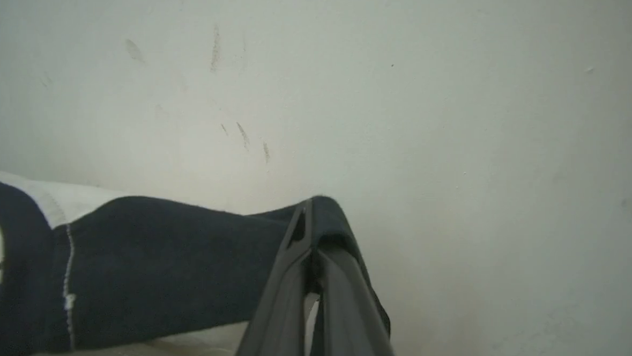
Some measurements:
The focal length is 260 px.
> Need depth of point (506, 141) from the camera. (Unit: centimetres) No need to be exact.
It's 15cm away.
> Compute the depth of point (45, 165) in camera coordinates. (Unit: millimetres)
231mm or so.
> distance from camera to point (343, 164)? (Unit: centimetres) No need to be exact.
Roughly 18cm.
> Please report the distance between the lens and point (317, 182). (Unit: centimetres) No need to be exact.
Maybe 19cm.
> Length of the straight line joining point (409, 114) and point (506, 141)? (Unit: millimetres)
I'd say 60mm.
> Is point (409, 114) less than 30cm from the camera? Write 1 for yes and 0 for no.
1
